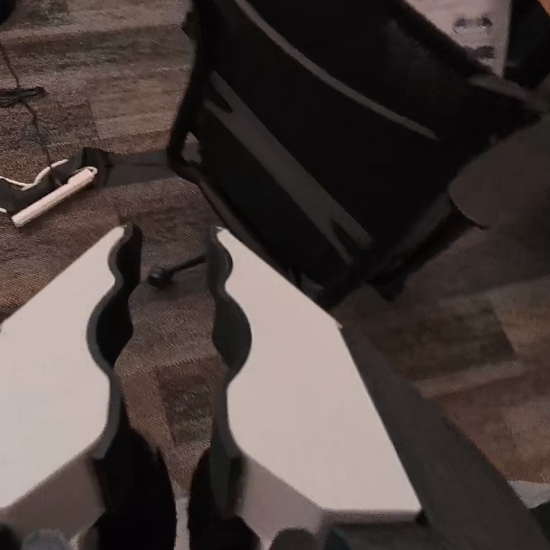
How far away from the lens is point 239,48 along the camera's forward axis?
2.248ft

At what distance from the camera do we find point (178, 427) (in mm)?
1158

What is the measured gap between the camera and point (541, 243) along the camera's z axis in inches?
67.48

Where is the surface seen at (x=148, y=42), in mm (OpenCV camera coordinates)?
(-465, -824, 1636)

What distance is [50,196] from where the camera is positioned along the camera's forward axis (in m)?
1.235

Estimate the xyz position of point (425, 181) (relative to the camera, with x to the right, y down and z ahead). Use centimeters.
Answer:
(14.3, -9.6, 53.4)

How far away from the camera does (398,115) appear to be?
45.4 centimetres

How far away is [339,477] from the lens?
0.071 meters

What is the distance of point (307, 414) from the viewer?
3.14 inches

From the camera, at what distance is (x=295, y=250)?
3.042ft

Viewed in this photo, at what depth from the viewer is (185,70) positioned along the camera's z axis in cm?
163.1

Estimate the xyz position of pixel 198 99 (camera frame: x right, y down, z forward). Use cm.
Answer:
(-15.6, -33.1, 88.8)
